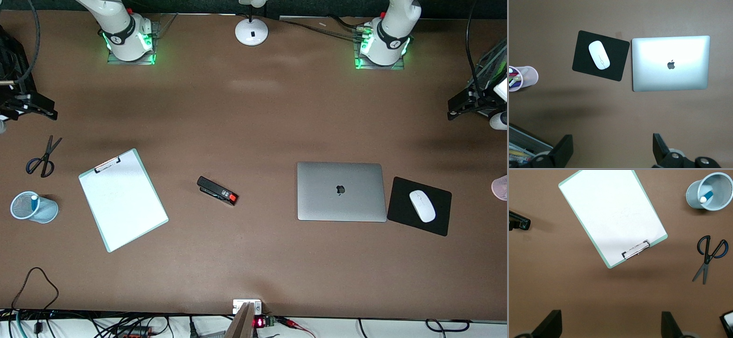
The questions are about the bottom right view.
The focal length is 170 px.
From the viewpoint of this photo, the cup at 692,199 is 45.9cm away.
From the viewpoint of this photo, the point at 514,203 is 54.1cm away.
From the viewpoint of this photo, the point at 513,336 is 65.7cm away.
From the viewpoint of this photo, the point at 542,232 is 55.8cm away.
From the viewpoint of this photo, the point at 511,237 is 56.8cm away.
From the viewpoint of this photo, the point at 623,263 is 56.7cm away.
